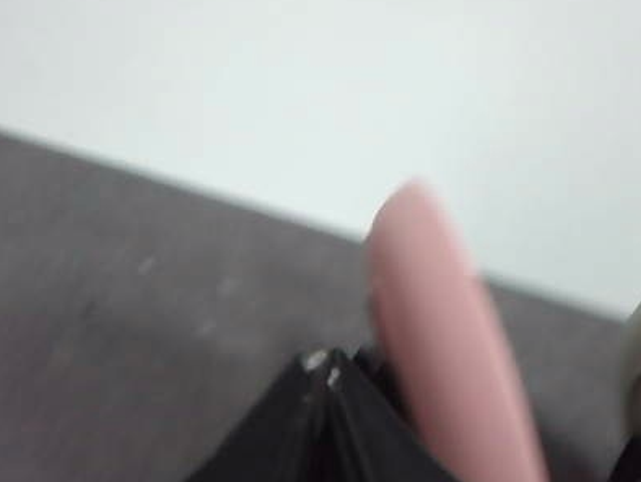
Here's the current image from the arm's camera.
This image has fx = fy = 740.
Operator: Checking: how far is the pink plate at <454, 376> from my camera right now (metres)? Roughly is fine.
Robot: Estimated at 0.21 metres.
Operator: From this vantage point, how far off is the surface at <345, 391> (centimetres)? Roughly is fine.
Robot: Maybe 11 centimetres.
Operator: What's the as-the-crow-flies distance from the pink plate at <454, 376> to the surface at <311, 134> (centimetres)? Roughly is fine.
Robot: The distance is about 53 centimetres.
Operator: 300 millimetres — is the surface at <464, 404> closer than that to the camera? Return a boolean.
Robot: true
